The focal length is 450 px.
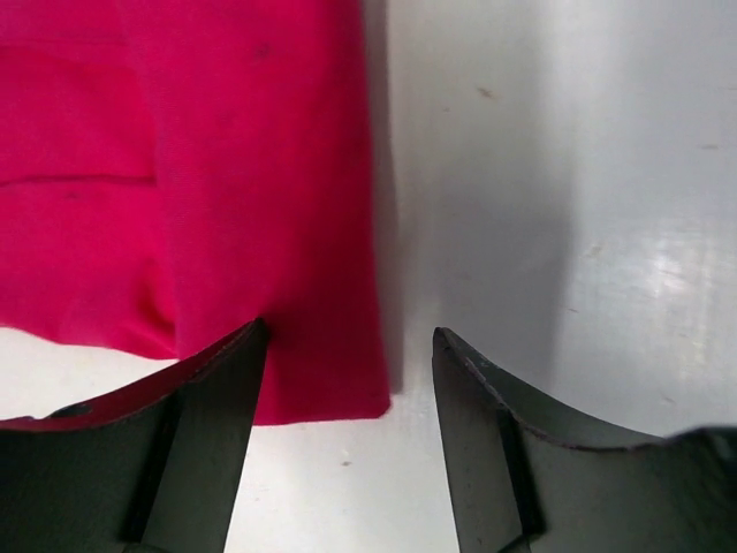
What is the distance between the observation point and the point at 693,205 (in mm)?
126

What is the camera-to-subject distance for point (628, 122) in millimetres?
129

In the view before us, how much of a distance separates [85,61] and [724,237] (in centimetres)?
25.3

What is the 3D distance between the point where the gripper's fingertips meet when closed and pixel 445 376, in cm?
3.6

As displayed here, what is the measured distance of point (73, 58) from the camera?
0.655ft

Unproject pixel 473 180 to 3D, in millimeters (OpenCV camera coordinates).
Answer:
(35, -33, 148)

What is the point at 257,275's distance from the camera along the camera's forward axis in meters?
0.16

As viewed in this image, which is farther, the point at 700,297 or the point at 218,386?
the point at 700,297

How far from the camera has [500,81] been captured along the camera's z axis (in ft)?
0.46

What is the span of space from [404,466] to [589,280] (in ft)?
0.32

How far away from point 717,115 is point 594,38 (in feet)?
0.13

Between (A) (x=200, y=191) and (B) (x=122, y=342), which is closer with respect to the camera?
(A) (x=200, y=191)

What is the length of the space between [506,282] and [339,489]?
11.4 centimetres

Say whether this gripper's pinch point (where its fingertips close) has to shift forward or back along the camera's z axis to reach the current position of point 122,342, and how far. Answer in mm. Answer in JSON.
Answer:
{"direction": "forward", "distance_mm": 53}

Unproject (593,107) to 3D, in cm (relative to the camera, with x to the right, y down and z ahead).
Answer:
(6.7, -5.1, 13.2)

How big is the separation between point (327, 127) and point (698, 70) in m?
0.11

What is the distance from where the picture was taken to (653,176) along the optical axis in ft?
0.42

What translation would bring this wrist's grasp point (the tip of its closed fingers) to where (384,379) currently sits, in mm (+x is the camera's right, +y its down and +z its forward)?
(12, 19, 17)

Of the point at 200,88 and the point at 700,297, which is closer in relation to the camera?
the point at 700,297

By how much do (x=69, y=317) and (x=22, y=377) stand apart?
8.7cm

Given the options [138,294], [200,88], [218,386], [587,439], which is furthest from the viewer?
[138,294]

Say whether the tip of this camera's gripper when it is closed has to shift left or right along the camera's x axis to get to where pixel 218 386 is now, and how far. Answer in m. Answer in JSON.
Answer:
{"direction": "left", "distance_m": 0.029}

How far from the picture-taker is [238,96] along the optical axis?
14.8 centimetres

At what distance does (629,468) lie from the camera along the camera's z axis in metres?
0.04

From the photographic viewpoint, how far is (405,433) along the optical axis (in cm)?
17.4

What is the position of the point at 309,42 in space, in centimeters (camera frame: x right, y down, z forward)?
(-1.8, -7.4, 14.0)

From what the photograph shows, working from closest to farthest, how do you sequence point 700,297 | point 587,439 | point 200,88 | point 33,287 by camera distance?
point 587,439, point 700,297, point 200,88, point 33,287
